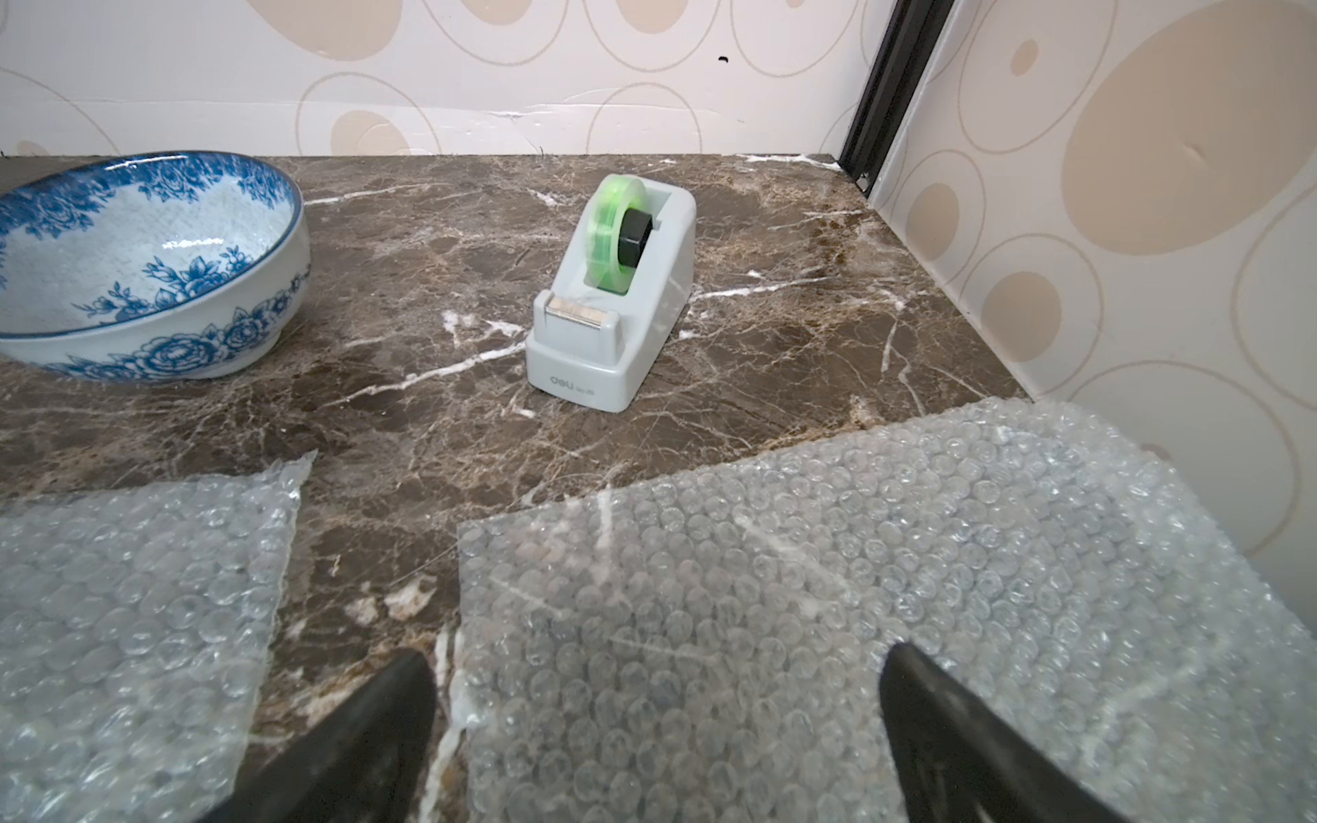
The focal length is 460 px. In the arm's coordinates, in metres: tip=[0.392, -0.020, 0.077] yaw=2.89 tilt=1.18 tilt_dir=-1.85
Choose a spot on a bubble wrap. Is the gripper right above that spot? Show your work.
Bubble wrap: at (688, 612)
Where the gripper would land: (643, 727)
Gap right in the image ~ 0.015 m
Gap up in the image ~ 0.032 m
Image right, in the arm's axes = (cos(yaw), sin(yaw)) = (cos(2.89), sin(2.89)) = (-0.969, 0.249)
Image up, in the arm's axes = (-sin(yaw), cos(yaw)) = (-0.249, -0.969)
Move = gap right * image right + gap up * image up = 0.015 * (-0.969, 0.249) + 0.032 * (-0.249, -0.969) = (-0.023, -0.027) m
Target = tip + move = (0.392, -0.020) + (-0.023, -0.027) = (0.369, -0.047) m
Distance to move = sqrt((-0.023)**2 + (-0.027)**2) = 0.035 m
Lined up (within 0.02 m)? 0.035 >= 0.02, so no
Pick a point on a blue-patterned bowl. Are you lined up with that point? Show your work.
Blue-patterned bowl: at (153, 249)
Where the gripper would land: (643, 727)
Gap right in the image ~ -0.240 m
Gap up in the image ~ 0.171 m
Image right, in the arm's axes = (cos(yaw), sin(yaw)) = (cos(2.89), sin(2.89)) = (-0.969, 0.249)
Image up, in the arm's axes = (-sin(yaw), cos(yaw)) = (-0.249, -0.969)
Move = gap right * image right + gap up * image up = -0.240 * (-0.969, 0.249) + 0.171 * (-0.249, -0.969) = (0.190, -0.225) m
Target = tip + move = (0.392, -0.020) + (0.190, -0.225) = (0.582, -0.245) m
Distance to move = sqrt(0.190**2 + (-0.225)**2) = 0.294 m
Lined up (within 0.02 m)? 0.294 >= 0.02, so no
